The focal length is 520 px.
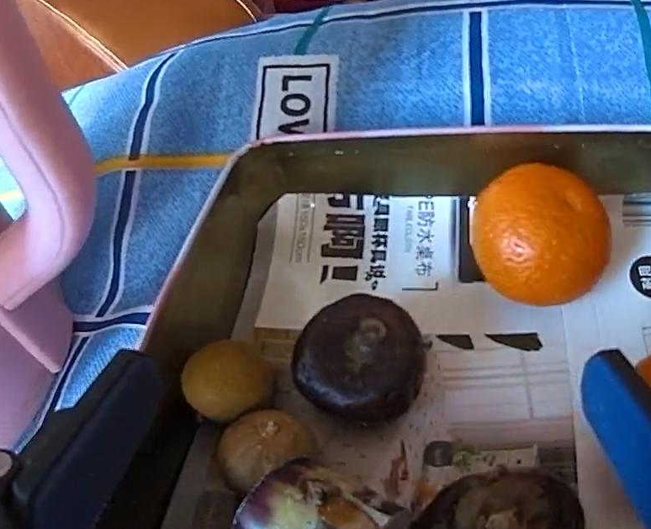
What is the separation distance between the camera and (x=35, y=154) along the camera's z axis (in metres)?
0.12

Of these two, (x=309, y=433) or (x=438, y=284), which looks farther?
(x=438, y=284)

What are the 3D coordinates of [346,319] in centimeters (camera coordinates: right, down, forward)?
(0.6, 1.5, 14.4)

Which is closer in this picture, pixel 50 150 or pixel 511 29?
pixel 50 150

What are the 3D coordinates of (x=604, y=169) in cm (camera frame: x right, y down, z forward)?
(9.9, -3.2, 16.2)

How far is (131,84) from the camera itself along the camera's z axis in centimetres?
24.4

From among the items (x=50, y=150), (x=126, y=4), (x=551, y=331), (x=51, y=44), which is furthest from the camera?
(x=51, y=44)

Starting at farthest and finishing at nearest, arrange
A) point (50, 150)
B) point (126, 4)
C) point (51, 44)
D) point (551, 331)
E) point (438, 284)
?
point (51, 44) → point (126, 4) → point (438, 284) → point (551, 331) → point (50, 150)

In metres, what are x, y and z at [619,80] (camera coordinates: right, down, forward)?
(0.121, -0.074, 0.178)

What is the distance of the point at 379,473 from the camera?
137 millimetres

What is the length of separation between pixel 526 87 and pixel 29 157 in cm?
18.2

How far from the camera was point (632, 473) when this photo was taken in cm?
7.8

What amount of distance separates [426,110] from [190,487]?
0.16m

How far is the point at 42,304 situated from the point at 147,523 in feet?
0.34

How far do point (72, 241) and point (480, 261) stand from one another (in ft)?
0.41

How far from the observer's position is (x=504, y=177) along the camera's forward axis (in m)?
0.15

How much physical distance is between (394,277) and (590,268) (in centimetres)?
6.8

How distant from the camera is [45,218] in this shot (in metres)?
0.14

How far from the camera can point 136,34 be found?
75.0 cm

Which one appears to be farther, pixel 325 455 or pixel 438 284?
pixel 438 284

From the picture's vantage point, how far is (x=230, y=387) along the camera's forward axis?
0.14m

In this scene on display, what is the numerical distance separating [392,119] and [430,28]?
0.05m

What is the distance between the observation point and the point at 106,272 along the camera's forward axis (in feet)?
0.72
